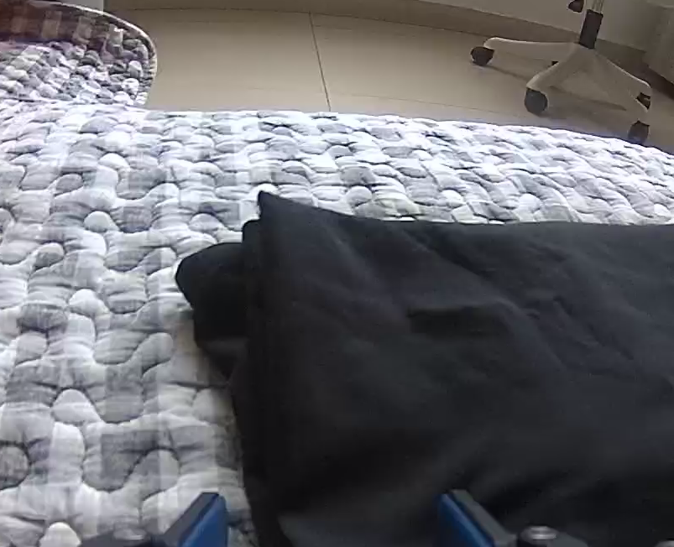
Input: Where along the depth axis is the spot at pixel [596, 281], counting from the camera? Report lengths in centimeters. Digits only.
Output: 22.6
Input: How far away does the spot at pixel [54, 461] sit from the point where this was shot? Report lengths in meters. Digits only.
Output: 0.168
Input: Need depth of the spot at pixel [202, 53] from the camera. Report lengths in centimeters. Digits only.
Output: 165.3
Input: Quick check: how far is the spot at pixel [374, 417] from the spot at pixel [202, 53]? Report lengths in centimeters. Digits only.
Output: 165.9
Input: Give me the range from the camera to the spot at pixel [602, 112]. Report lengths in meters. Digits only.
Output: 1.704
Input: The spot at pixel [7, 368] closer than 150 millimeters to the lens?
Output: no
